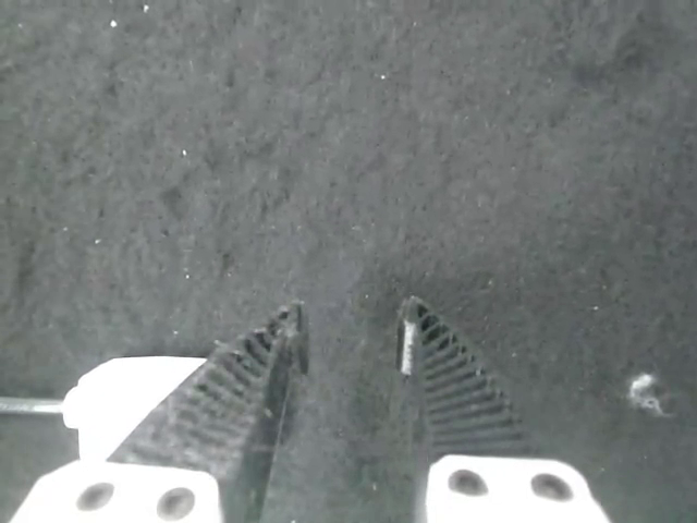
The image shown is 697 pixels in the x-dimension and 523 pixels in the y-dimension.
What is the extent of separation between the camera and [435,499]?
0.073 m

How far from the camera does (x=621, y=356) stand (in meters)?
0.148

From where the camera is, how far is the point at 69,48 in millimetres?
153

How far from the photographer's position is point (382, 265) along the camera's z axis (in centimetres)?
15.1

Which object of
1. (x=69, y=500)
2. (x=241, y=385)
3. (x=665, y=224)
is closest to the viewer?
(x=69, y=500)

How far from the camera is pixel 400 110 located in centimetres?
14.9

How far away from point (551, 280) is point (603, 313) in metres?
0.018

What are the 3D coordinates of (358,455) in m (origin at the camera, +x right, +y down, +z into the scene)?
(0.005, 0.062, 0.153)

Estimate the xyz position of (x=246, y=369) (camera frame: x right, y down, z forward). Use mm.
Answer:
(-20, 24, 102)

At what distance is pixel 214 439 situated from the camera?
8.5 centimetres

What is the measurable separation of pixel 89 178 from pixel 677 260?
179 millimetres

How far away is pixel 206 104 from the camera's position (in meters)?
0.151

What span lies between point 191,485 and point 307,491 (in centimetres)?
9.1

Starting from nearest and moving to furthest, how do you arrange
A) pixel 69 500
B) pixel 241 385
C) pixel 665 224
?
pixel 69 500, pixel 241 385, pixel 665 224

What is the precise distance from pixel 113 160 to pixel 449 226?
105mm

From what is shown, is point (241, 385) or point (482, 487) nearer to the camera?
point (482, 487)

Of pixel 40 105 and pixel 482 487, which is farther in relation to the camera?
pixel 40 105

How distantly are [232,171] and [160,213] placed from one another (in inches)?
1.02

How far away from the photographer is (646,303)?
147mm

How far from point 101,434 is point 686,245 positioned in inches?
7.11

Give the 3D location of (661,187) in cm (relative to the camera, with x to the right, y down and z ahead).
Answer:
(9.3, -2.0, 14.5)

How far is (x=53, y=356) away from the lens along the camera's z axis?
0.517 feet
